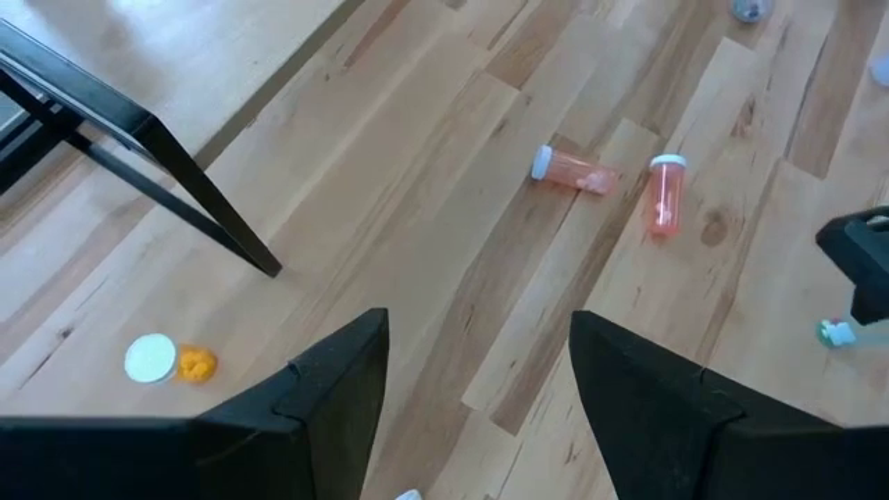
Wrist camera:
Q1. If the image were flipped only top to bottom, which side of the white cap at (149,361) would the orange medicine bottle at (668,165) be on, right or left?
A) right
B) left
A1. A

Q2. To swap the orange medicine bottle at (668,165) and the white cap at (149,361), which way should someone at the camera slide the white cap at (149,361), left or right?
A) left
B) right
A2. B

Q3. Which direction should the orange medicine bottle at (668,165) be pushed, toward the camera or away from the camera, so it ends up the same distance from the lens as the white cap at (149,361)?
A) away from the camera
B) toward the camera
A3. B

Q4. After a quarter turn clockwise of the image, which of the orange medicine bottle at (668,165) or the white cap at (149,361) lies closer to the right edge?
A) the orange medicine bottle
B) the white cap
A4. A

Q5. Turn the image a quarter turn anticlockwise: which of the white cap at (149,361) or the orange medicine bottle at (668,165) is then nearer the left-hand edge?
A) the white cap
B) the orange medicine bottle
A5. B

